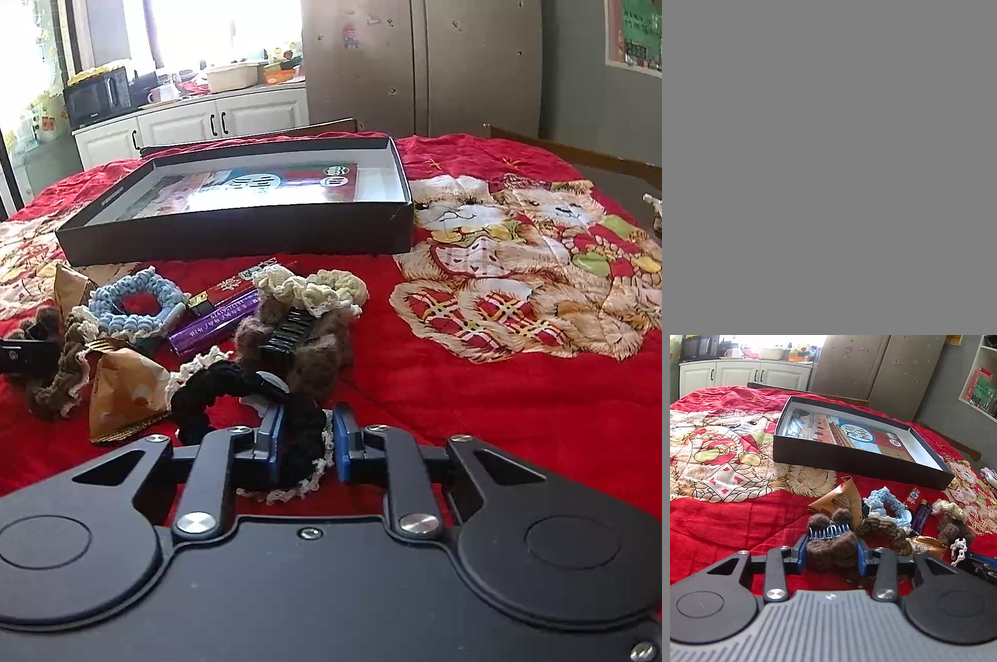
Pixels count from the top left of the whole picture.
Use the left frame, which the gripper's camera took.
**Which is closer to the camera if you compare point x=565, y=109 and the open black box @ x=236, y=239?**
the open black box @ x=236, y=239

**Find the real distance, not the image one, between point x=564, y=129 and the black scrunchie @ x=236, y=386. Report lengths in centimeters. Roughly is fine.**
153 cm

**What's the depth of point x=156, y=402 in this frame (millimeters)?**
165 mm

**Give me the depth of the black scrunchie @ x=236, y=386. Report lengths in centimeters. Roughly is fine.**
13 cm

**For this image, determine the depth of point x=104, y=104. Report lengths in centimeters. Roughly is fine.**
147 cm

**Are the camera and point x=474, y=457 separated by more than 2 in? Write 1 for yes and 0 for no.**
1

